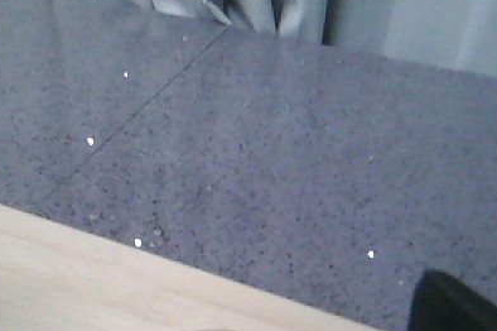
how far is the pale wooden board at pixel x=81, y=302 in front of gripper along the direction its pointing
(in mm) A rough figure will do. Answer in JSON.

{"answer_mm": 118}

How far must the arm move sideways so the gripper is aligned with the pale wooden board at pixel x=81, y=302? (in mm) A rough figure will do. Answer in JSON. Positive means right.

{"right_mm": -51}

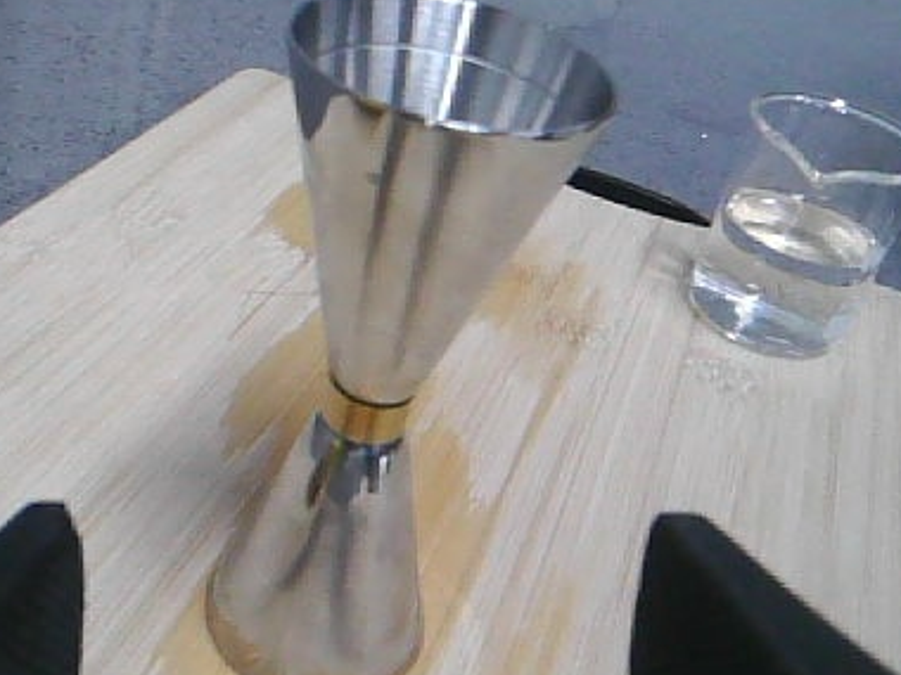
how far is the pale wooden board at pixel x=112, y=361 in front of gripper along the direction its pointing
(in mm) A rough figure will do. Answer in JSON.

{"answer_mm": 148}

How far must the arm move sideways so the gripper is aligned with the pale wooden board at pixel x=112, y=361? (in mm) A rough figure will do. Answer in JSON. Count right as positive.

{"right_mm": -57}

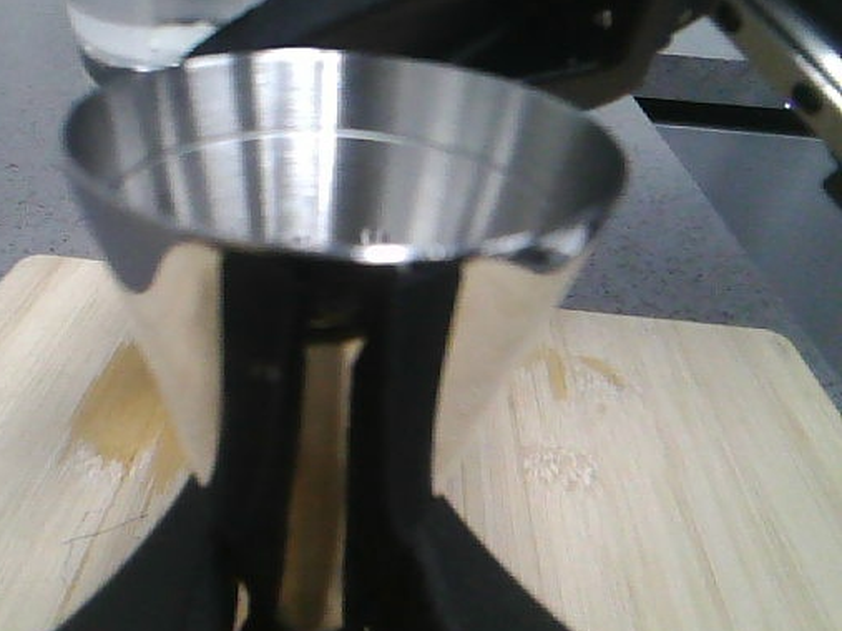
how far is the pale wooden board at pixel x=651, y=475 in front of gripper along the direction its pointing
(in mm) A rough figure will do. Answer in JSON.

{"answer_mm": 91}

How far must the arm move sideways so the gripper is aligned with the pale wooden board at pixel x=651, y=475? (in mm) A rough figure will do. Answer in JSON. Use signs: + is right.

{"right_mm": 93}

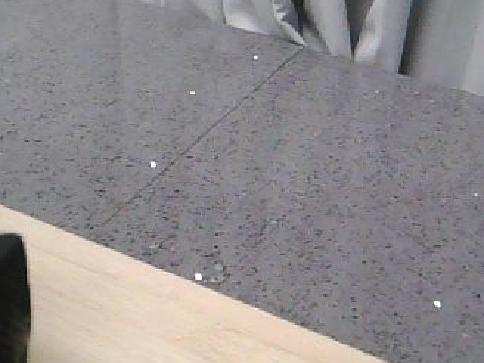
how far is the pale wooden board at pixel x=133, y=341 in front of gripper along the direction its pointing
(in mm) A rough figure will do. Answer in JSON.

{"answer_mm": 140}

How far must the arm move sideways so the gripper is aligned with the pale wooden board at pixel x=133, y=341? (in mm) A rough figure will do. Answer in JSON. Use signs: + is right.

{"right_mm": -60}

